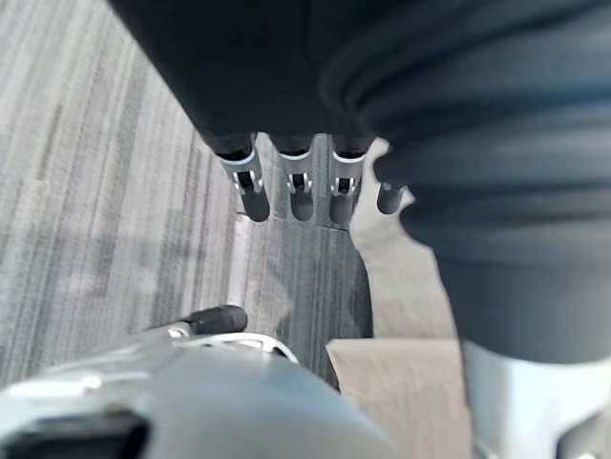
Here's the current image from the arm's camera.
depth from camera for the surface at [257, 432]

Approx. 0.119 m.

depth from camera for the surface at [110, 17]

Approx. 0.550 m.

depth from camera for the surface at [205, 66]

Approx. 0.068 m.

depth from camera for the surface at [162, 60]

Approx. 0.067 m.

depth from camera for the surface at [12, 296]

Approx. 0.428 m.

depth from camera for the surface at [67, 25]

Approx. 0.523 m.

